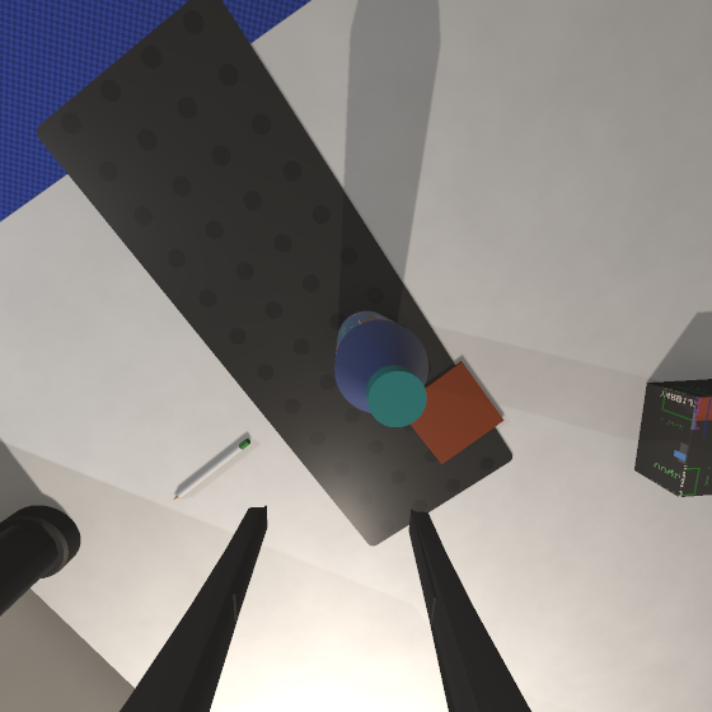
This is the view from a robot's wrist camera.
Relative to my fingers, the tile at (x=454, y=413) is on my right.
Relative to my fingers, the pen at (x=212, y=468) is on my left.
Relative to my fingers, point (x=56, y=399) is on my left.
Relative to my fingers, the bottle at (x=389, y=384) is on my right.
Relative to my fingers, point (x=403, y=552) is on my right.
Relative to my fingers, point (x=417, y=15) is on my right.
